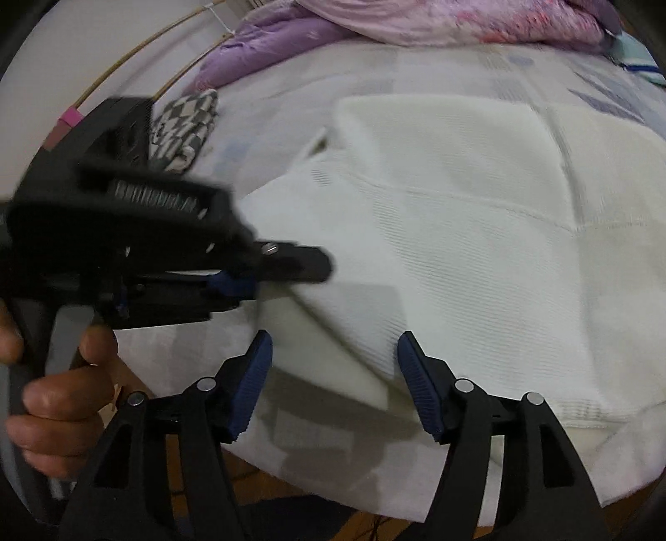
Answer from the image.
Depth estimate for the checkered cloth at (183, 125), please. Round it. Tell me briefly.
From where the picture was taken, the checkered cloth at (183, 125) is about 46 centimeters away.
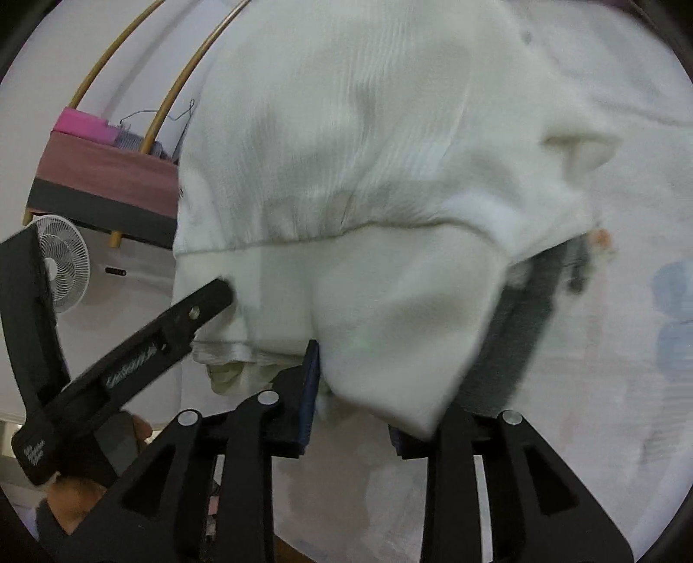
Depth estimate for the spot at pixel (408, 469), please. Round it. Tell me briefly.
From where the picture was taken, the spot at pixel (408, 469) is about 19 centimeters away.
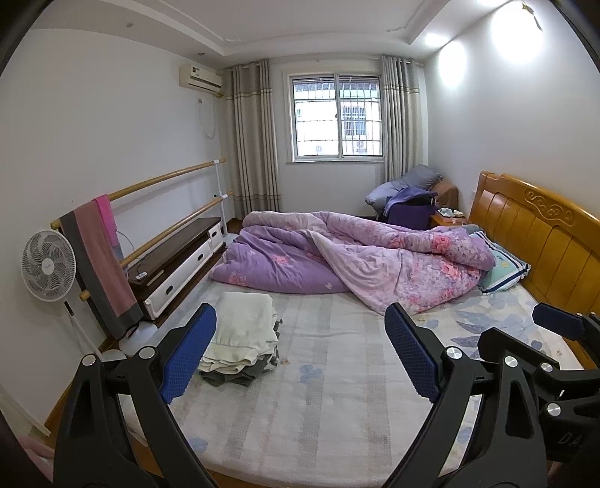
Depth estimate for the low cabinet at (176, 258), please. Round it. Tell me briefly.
From where the picture was taken, the low cabinet at (176, 258) is about 200 centimeters away.
